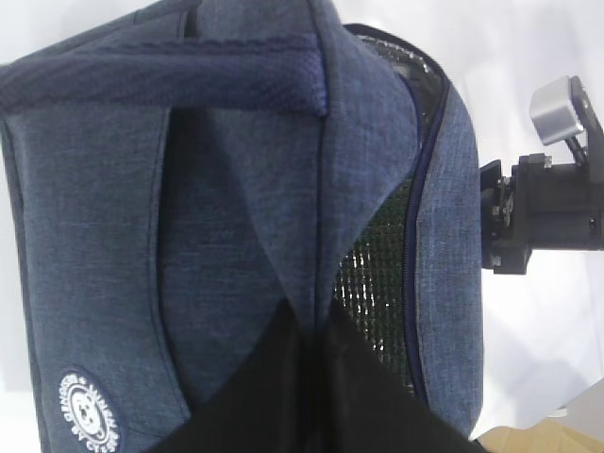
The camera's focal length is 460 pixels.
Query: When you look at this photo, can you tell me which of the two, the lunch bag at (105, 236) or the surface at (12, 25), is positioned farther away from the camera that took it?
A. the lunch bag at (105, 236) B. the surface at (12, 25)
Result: B
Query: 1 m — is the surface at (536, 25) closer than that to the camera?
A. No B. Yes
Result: B
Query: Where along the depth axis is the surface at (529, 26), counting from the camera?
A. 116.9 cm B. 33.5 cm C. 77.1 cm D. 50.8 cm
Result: D
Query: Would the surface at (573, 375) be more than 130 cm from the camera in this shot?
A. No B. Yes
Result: A
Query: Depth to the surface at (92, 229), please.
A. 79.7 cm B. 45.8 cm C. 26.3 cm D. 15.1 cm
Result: D
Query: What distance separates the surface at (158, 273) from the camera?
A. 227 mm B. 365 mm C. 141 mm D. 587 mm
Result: C
